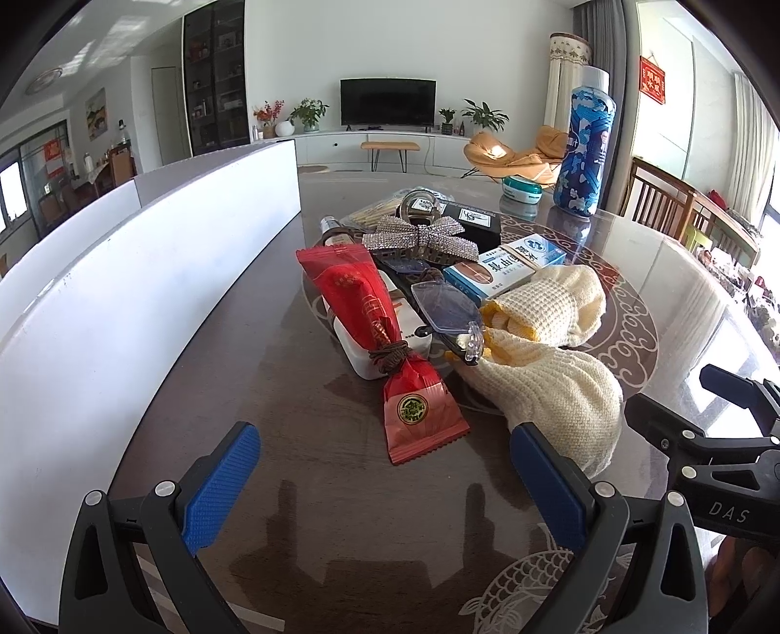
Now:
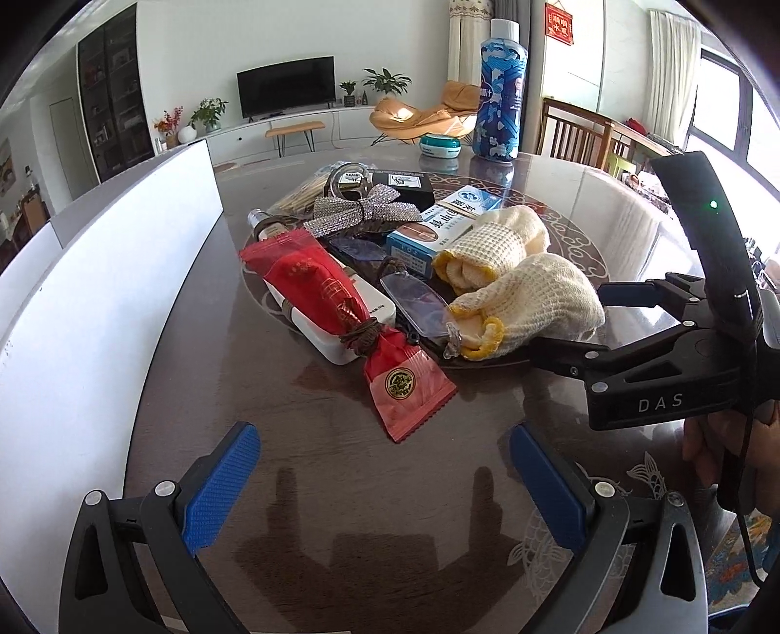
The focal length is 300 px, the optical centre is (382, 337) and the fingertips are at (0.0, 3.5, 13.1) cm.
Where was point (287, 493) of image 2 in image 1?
[288, 501]
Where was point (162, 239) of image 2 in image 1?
[235, 223]
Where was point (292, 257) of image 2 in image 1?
[341, 268]
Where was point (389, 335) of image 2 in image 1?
[415, 361]
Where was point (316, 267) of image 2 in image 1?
[361, 281]
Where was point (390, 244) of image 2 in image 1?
[445, 277]
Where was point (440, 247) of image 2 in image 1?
[492, 292]
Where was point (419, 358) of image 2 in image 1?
[437, 389]
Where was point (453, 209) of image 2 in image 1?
[515, 255]
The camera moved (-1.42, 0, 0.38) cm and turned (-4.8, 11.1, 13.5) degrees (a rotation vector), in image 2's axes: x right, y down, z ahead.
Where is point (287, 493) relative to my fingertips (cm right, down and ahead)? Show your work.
Match in image 1: (288, 501)
Lens distortion: too large to triangulate
Depth ≈ 11.6 cm
Right of the camera ≈ -4.2 cm
Down from the camera ≈ 6.9 cm
From the fingertips = (right, down, depth) − fingertips = (-4.2, 6.9, 11.6) − (0.0, 3.5, 13.1) = (-4.2, 3.4, -1.5) cm
If I closed now, would that point be between the fingertips? no
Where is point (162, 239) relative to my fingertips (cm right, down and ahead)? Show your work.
Match in image 1: (235, 223)
Lens distortion: too large to triangulate
Depth ≈ 18.1 cm
Right of the camera ≈ -17.4 cm
Down from the camera ≈ -7.8 cm
From the fingertips = (right, down, depth) − fingertips = (-17.4, -7.8, 18.1) − (0.0, 3.5, 13.1) = (-17.4, -11.3, 5.0) cm
If I closed now, would that point be between the fingertips? no
